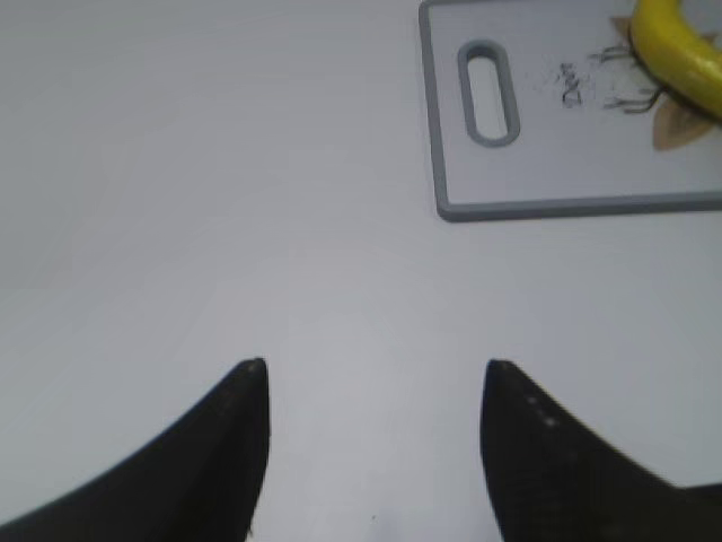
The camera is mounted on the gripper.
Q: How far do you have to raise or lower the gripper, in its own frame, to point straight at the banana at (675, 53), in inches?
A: 2.6 in up
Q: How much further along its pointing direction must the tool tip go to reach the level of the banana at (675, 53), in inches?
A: 13.0 in
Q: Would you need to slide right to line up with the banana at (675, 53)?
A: Yes
